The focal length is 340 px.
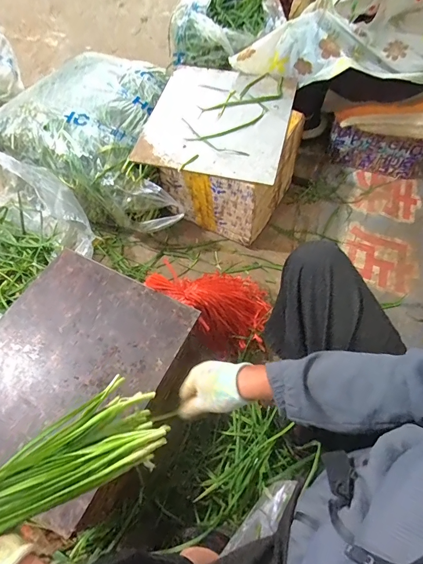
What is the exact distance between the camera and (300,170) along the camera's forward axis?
132.5 cm

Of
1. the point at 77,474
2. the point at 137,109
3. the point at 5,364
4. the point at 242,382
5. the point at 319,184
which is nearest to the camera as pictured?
the point at 77,474

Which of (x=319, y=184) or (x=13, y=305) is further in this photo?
(x=319, y=184)

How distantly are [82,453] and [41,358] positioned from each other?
1.173ft

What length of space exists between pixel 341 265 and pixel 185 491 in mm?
601

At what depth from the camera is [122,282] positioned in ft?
2.500

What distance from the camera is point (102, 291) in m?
0.750

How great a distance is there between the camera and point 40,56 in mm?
1630

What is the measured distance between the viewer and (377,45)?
918 millimetres

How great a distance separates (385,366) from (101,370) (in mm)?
504

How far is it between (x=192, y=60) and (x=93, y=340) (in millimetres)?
969

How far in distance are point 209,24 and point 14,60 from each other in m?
0.795

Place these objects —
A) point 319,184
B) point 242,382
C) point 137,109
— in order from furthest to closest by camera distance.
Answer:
point 319,184 → point 137,109 → point 242,382

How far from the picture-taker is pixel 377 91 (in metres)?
1.055

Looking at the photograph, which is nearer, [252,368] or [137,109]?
[252,368]

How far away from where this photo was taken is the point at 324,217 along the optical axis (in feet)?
3.939

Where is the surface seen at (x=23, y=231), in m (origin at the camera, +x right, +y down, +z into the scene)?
(-0.578, -0.157, 1.049)

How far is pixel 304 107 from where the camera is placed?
1.175 metres

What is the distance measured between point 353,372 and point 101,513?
668 millimetres

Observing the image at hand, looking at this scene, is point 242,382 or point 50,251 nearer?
point 242,382

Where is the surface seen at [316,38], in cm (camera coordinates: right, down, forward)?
(26.9, -62.3, 87.0)

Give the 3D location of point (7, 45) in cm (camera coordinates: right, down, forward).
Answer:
(-76.2, -88.2, 127.2)

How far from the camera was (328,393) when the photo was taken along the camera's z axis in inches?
16.98
